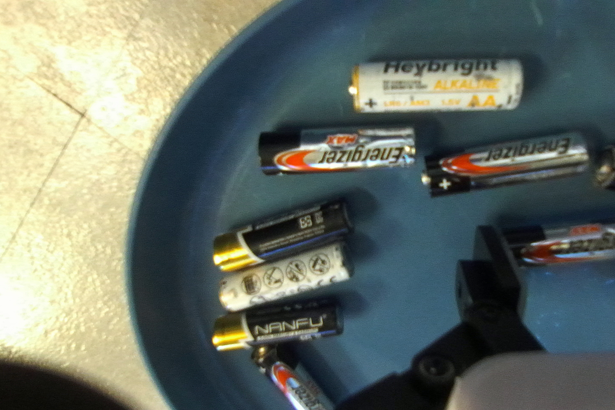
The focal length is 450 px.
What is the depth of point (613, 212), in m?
0.160
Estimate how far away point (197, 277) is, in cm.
17.2
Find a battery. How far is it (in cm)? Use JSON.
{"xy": [476, 84], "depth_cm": 12.9}
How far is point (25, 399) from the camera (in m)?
0.216
